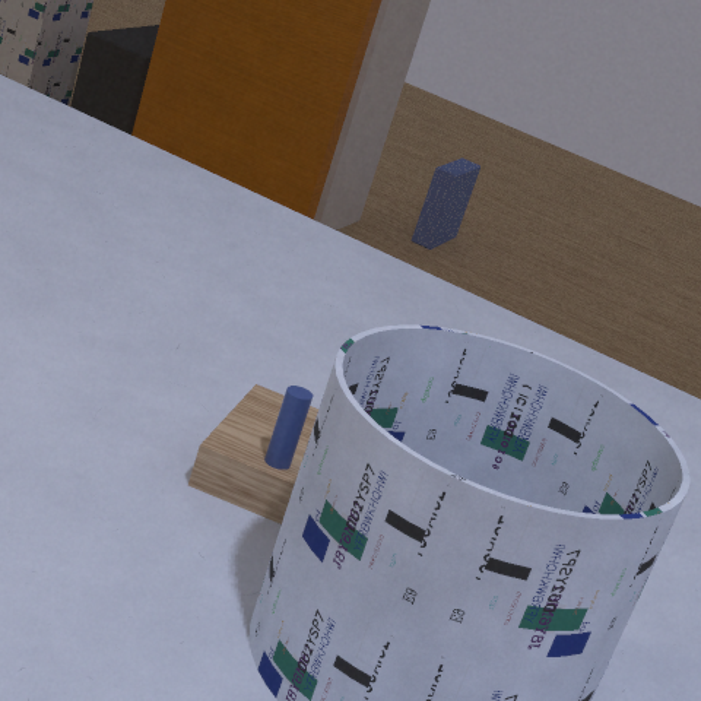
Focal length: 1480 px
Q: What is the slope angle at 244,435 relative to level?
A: 0°
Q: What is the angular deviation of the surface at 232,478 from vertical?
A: 0°
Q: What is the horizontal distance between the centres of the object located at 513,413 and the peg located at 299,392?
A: 17 centimetres
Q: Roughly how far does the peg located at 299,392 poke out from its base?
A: 5 centimetres
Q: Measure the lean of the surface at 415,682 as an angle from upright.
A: 0°
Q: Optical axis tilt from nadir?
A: 67°
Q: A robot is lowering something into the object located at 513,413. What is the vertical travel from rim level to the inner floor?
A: 16 centimetres
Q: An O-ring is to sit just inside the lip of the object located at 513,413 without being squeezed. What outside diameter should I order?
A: 18 centimetres
